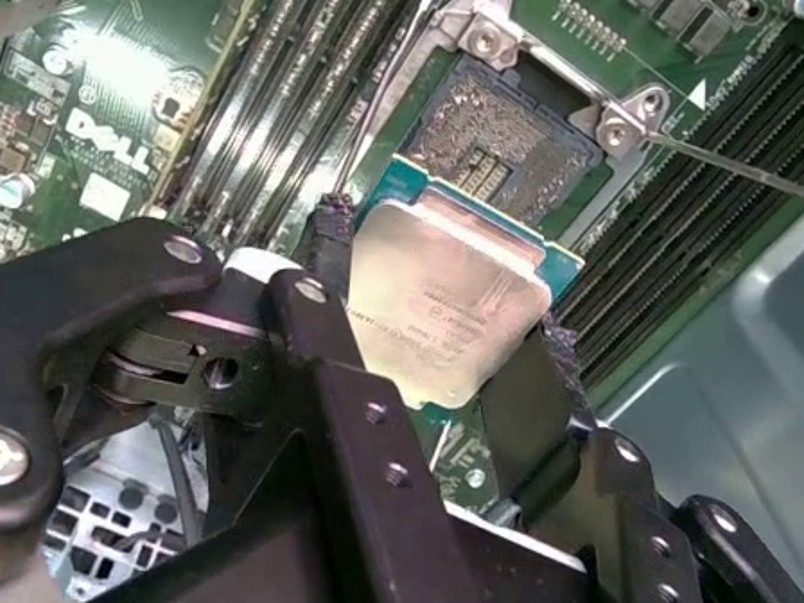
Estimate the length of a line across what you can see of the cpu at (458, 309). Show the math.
Real size ≈ 4.1 cm
Opposite edges: (351, 244), (517, 345)
Size in pixels = √((517 - 351)² + (345 - 244)²) = 194 px
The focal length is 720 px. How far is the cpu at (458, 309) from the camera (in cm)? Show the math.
Depth = focal length · real size / size in pixels = 720 · 4.1 / 194 = 15.2 cm
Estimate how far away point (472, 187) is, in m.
0.216
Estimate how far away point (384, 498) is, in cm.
7.4
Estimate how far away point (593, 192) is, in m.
0.217
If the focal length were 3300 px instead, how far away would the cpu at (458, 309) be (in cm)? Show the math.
Depth = focal length · real size / size in pixels = 3300 · 4.1 / 194 = 69.7 cm
